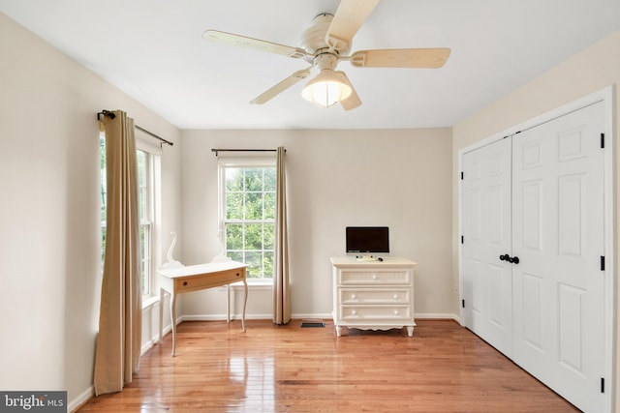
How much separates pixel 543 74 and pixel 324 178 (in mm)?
2437

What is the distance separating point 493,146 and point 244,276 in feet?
9.99

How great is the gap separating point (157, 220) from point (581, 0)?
387cm

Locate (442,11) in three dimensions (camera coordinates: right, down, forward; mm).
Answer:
(726, -1075, 1647)

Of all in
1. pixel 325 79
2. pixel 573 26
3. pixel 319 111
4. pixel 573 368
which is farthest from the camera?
pixel 319 111

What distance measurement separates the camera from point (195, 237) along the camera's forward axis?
4008mm

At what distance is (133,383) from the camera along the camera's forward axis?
8.15ft

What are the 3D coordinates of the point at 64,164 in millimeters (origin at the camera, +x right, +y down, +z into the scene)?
(-1712, -290, 2092)

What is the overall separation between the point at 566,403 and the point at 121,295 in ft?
11.3

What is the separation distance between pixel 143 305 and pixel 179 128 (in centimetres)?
225

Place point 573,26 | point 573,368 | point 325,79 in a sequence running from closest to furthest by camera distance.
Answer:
1. point 325,79
2. point 573,26
3. point 573,368

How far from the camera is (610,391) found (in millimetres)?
1891

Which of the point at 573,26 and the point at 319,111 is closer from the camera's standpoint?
the point at 573,26

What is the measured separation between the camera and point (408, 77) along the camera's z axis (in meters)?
2.48

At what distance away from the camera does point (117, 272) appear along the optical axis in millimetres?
2338

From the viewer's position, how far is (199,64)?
225cm

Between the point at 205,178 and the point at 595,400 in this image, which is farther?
the point at 205,178

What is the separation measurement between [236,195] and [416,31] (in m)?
2.95

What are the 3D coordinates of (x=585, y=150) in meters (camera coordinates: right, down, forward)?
(1.91, -0.39, 2.08)

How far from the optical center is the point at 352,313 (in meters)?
3.45

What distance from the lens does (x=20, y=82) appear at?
70.2 inches

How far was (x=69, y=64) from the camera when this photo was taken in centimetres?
214

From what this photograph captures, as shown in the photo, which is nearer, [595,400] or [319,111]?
[595,400]
